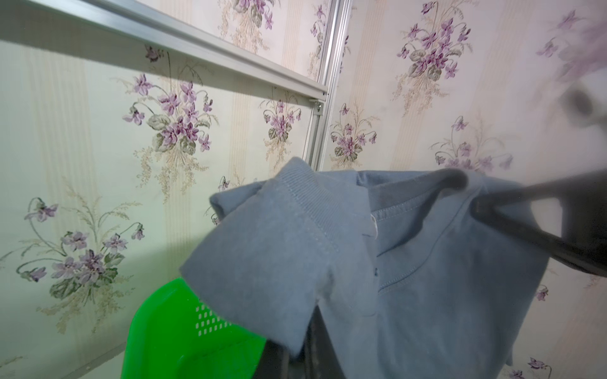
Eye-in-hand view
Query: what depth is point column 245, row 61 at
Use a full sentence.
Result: In this image, the depth of point column 245, row 61 is roughly 0.317 m.
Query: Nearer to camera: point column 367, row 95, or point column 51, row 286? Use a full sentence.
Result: Checking point column 367, row 95 against point column 51, row 286, the one with less depth is point column 51, row 286.
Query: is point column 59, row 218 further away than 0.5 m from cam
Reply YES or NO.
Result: NO
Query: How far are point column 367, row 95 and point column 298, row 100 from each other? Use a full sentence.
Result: The segment joining point column 367, row 95 and point column 298, row 100 has a length of 0.157 m.
